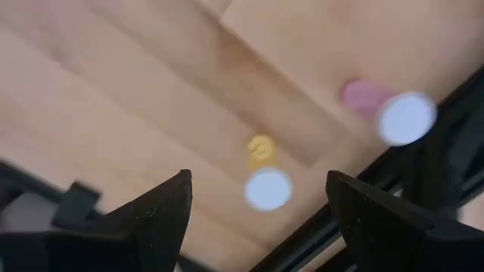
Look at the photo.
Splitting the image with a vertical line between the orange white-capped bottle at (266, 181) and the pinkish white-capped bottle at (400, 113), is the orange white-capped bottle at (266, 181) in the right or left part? left
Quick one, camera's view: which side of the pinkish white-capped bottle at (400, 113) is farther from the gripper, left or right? right
